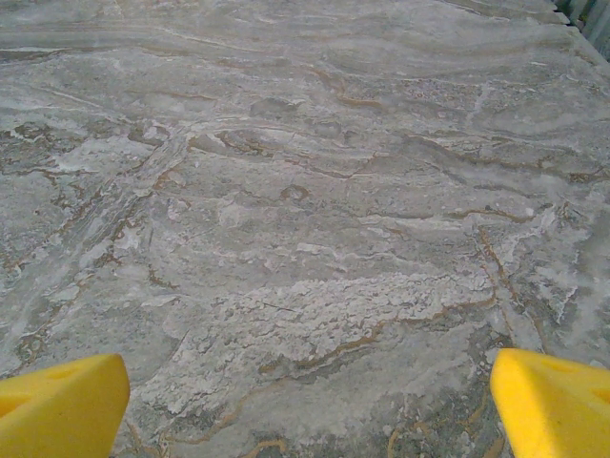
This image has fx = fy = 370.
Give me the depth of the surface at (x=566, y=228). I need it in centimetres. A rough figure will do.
19 cm
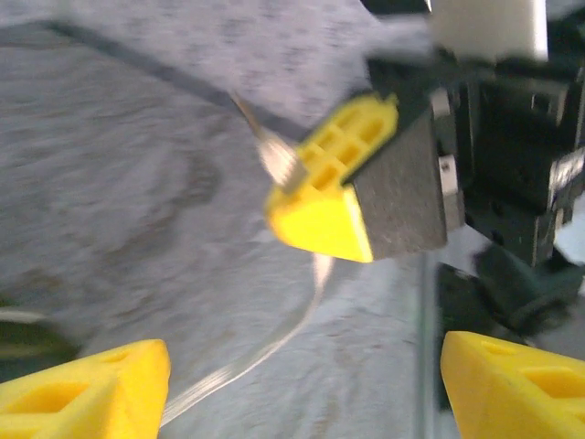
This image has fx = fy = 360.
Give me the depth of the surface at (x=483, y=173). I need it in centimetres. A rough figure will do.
14 cm
